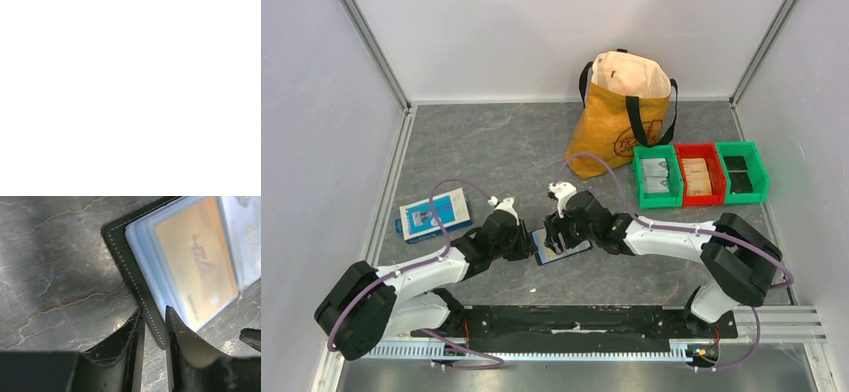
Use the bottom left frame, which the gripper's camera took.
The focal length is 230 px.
[request] Is the orange card at column 197, row 263 less than 0.09m away from the gripper tips or not?
[reply] Yes.
[request] how far is the hand from the pale blue-grey card at column 249, row 231 at the finger tips
(Unit: m)
[reply] About 0.107m from the pale blue-grey card at column 249, row 231.
